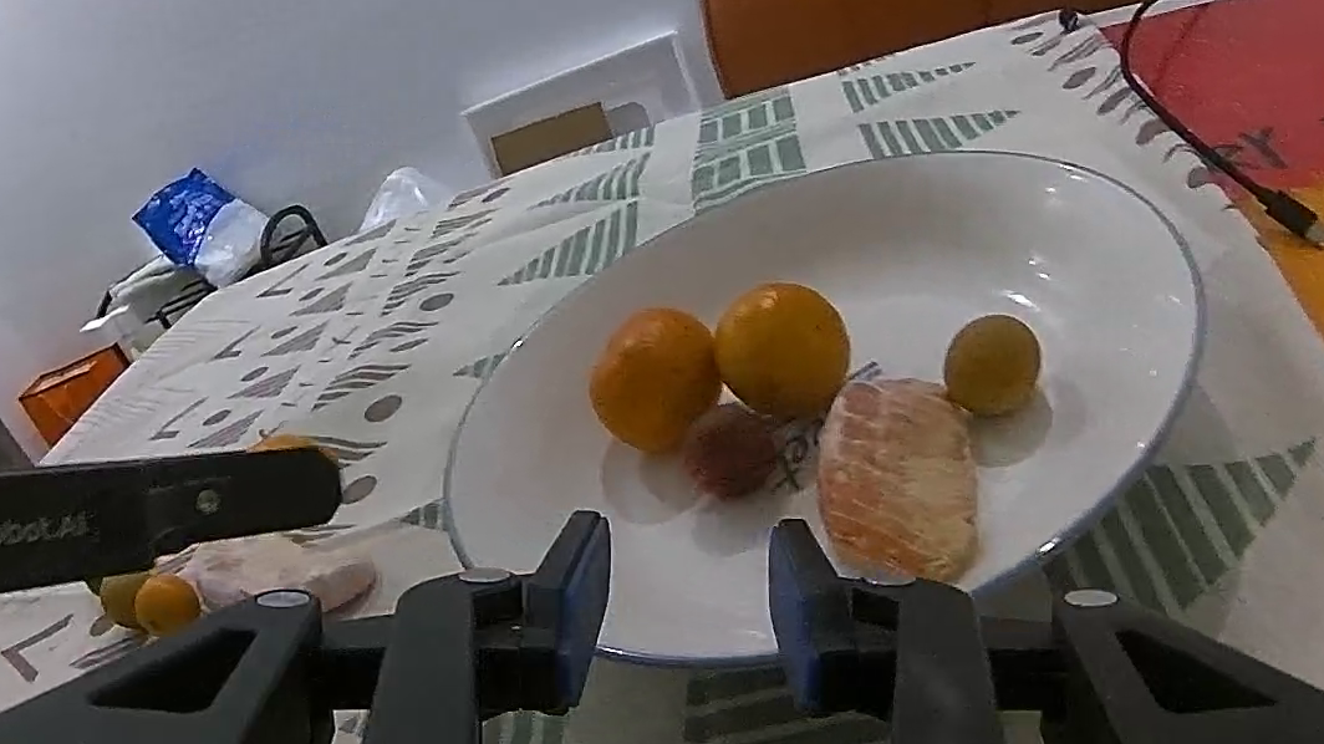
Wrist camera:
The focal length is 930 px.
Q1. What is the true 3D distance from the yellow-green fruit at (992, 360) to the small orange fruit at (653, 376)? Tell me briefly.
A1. It comes to 3.8 inches.

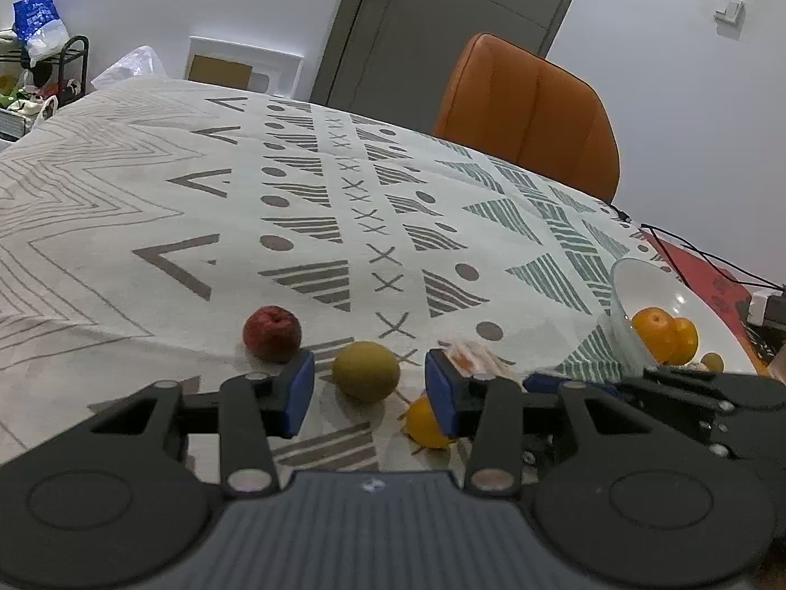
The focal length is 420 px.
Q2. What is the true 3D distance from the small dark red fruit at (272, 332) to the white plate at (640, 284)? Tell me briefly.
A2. It comes to 12.4 inches.

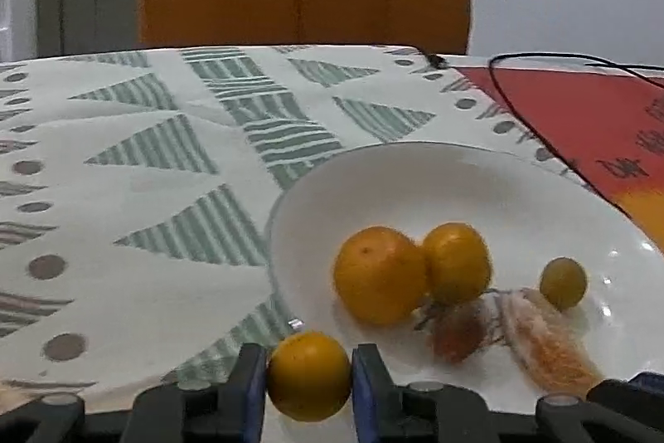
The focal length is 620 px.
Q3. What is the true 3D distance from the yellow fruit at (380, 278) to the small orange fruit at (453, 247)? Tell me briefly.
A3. It comes to 1.6 inches.

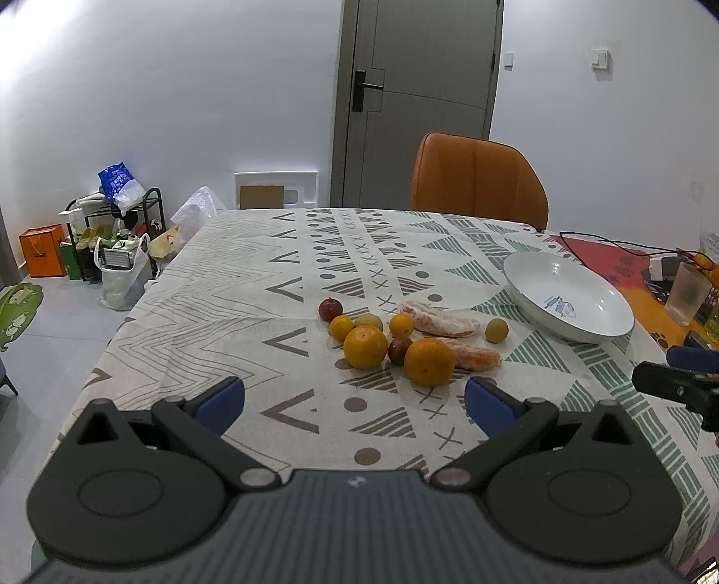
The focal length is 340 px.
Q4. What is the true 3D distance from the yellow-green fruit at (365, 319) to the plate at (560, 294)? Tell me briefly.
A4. It comes to 12.3 inches.

